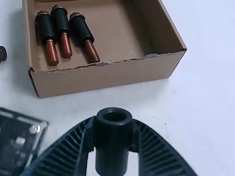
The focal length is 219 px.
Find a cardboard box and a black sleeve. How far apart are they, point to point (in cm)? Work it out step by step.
Cardboard box: at (108, 76), depth: about 21.9 cm
Black sleeve: at (113, 143), depth: about 12.0 cm
Difference in the image plane: about 4.3 cm
Depth difference = 21.9 - 12.0 = 9.9 cm
Distance = sqrt(difference in the image plane^2 + depth difference^2) = sqrt(4.3^2 + 9.9^2) = 10.8 cm
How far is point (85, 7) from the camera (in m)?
0.302
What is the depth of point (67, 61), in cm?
24.9
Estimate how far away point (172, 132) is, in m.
0.224
